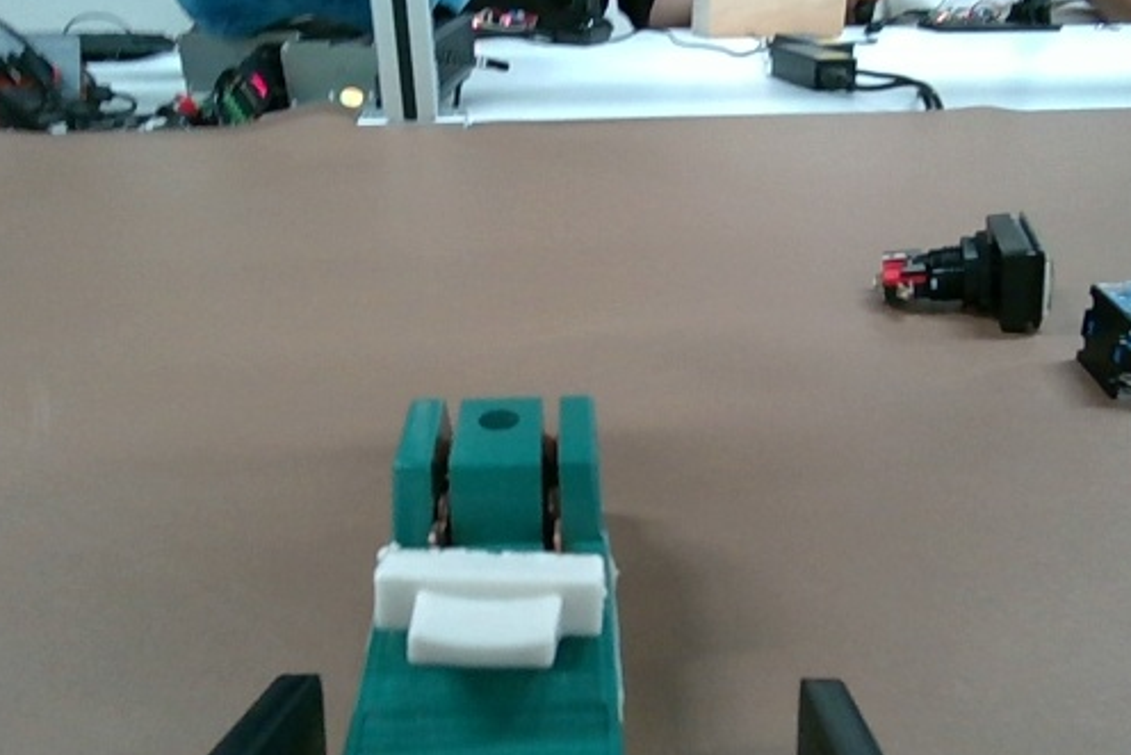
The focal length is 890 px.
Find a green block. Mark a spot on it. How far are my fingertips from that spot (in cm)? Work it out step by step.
Where the fingertips would meet: pixel (560, 734), depth ≈ 16.4 cm
Green block: pixel (495, 468), depth ≈ 17.4 cm
Forward = object depth - fingertip depth = 17.4 - 16.4 = 1.0 cm
Right of the fingertips ≈ -1.3 cm
Down from the fingertips ≈ -4.9 cm
Straight-line distance = sqrt(forward^2 + right^2 + down^2) = sqrt(1.0^2 + (-1.3)^2 + (-4.9)^2) = 5.2 cm
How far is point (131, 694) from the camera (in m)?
0.18
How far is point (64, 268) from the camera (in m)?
0.41
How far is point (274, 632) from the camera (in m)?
0.20
